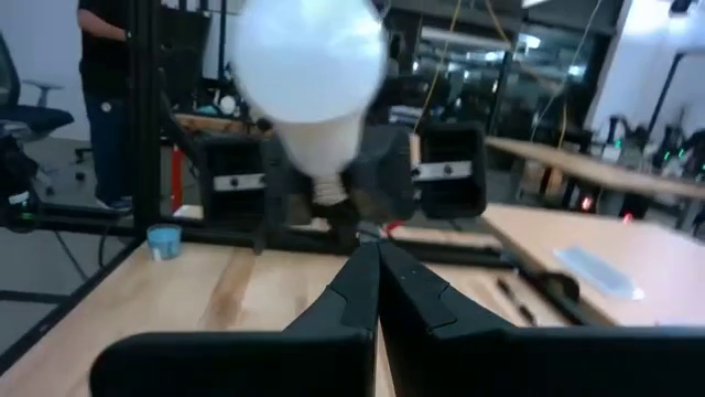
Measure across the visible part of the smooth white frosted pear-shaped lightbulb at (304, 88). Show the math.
Physical size ~ 4.9 cm
Endpoints: (240, 88), (378, 88)
Apparent size = 378 - 240 = 138 px
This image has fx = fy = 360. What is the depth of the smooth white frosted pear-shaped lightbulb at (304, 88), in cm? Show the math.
Depth = focal length * physical size / apparent size = 360 * 4.9 / 138 = 12.8 cm
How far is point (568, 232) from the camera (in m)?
1.011
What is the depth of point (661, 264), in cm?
88.0
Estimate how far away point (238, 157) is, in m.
0.241
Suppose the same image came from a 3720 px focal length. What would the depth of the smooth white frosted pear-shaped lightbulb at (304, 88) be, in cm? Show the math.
Depth = focal length * physical size / apparent size = 3720 * 4.9 / 138 = 132.1 cm
